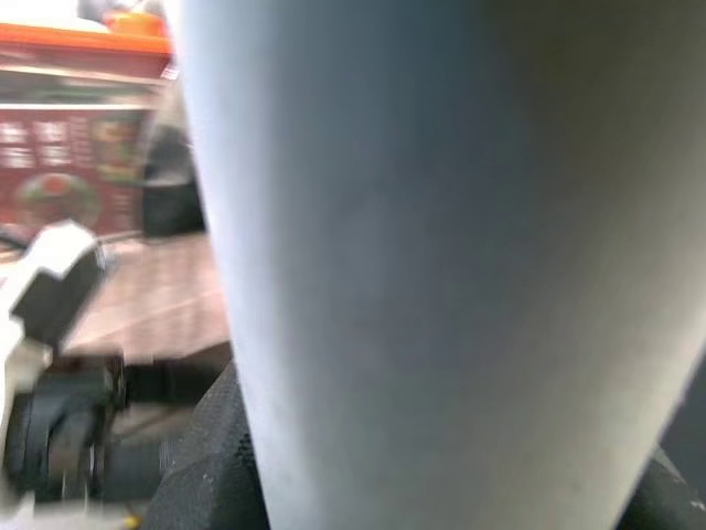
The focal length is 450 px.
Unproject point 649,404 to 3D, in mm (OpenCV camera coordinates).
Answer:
(38, 19, 58)

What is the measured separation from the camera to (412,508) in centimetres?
6.2

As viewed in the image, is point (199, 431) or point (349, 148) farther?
point (199, 431)

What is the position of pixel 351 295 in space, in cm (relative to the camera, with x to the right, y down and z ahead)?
(0.0, 0.4, 5.0)

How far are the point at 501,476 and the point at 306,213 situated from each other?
0.043 meters

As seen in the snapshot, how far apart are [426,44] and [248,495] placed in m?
0.062

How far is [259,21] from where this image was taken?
0.042 meters

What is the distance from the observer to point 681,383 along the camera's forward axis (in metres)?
0.061

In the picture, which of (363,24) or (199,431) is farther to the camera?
(199,431)

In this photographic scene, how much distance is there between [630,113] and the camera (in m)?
0.042

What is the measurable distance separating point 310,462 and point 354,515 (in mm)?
11

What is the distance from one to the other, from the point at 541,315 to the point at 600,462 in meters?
0.028

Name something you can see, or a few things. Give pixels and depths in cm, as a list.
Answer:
- leg [440,253]: 4.6 cm

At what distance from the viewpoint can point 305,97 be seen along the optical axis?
0.044 meters

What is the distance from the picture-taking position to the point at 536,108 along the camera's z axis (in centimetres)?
4.1

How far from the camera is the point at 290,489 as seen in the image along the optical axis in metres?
0.067

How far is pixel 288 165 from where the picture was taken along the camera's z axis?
0.155 feet
